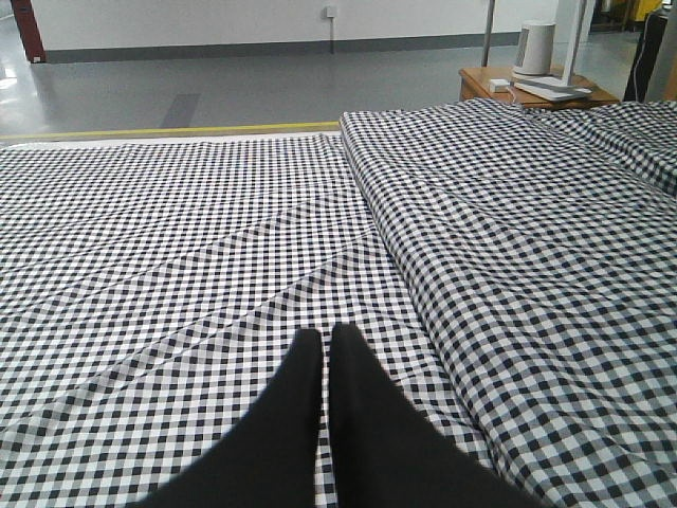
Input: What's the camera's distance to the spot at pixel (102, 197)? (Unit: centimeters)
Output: 119.7cm
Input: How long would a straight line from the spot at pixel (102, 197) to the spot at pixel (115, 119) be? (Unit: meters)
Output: 2.506m
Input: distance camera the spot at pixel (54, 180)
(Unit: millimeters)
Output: 1287mm
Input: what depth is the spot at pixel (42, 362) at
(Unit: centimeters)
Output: 74.3cm
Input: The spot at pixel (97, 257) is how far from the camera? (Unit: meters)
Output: 0.978m
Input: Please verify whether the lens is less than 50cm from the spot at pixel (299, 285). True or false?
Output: false
